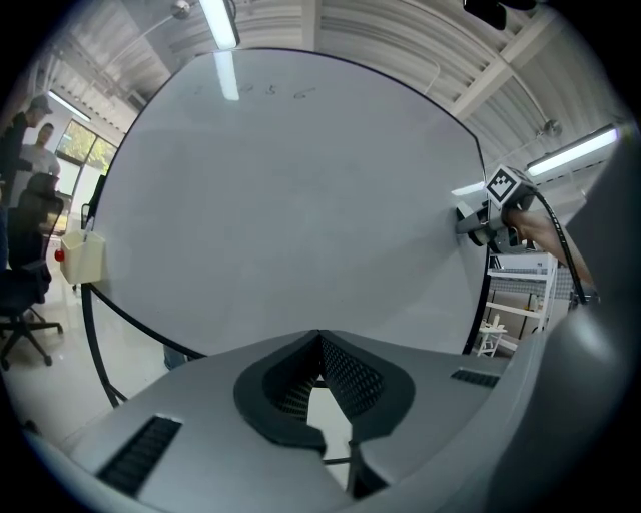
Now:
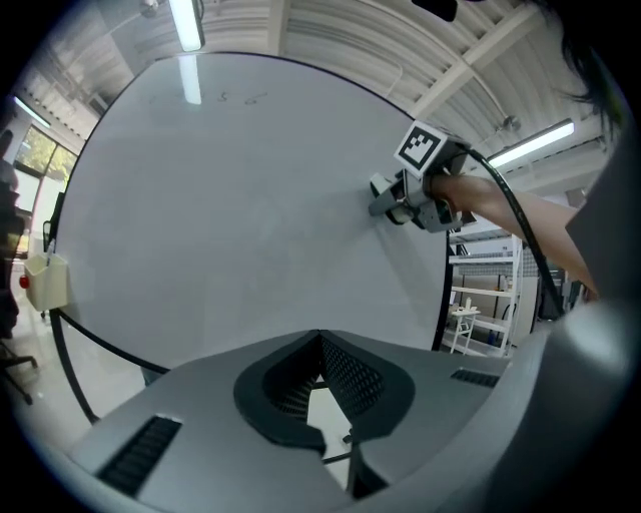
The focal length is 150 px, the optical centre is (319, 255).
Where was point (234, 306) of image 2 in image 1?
[276, 298]
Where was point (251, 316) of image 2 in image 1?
[291, 310]
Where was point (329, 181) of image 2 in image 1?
[377, 182]
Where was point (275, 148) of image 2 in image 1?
[325, 145]
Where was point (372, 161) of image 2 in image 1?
[418, 164]
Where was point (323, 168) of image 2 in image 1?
[371, 168]
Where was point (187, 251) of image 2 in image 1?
[233, 241]
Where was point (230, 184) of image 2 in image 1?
[280, 178]
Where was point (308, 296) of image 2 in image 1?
[350, 295]
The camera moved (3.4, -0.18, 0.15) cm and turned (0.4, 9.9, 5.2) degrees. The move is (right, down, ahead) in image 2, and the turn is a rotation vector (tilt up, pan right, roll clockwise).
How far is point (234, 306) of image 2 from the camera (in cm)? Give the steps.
Same point in image 1: (276, 298)
Lens distortion: too large to triangulate
Depth by eye ≈ 22.3 cm
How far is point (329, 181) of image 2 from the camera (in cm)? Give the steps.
Same point in image 1: (377, 182)
Lens distortion: too large to triangulate
Depth by eye ≈ 28.9 cm
